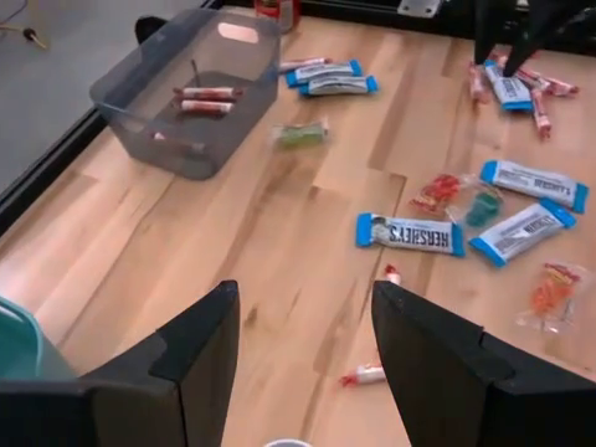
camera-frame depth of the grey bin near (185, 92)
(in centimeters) 49.6 centimeters.
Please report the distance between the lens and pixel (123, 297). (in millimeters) 345 millimeters.
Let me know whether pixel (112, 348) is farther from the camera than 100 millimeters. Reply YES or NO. YES.
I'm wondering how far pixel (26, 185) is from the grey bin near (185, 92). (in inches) 8.4 inches.
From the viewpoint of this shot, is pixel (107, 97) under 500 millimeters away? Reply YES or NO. YES.
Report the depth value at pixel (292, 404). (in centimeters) 29.2 centimeters.
